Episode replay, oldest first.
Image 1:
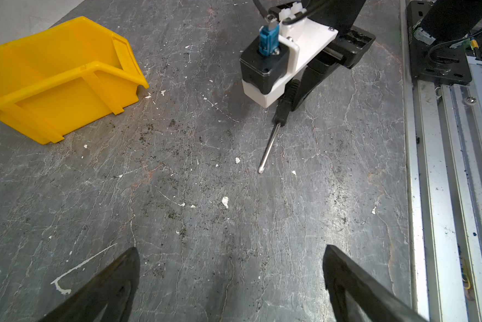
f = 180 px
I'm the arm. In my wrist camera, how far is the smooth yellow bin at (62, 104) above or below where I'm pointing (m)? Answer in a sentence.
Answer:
In the wrist camera image, the vertical offset of the smooth yellow bin at (62, 104) from the gripper's pointing line is 0.036 m up.
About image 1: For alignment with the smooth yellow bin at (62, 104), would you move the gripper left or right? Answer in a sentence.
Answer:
Horizontally, the smooth yellow bin at (62, 104) is offset from the gripper to the left.
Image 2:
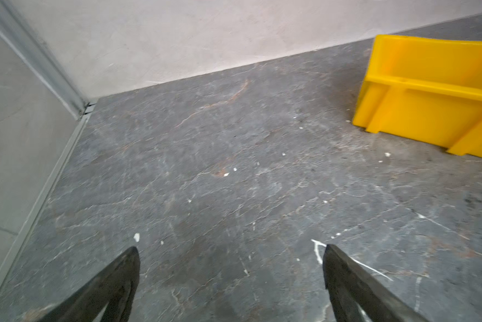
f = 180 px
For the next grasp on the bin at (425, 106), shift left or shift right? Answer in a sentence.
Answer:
Compared with the jaws, the bin at (425, 106) is off to the right.
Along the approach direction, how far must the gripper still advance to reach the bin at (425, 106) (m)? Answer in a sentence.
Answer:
The remaining forward travel before the fingers are even with the bin at (425, 106) is 0.154 m.
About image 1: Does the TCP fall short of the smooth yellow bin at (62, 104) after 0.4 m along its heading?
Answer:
No.
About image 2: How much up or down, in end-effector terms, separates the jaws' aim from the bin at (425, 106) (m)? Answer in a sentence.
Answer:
To bring the jaws onto the bin at (425, 106) vertically in the wrist view, the gripper should travel 0.039 m up.
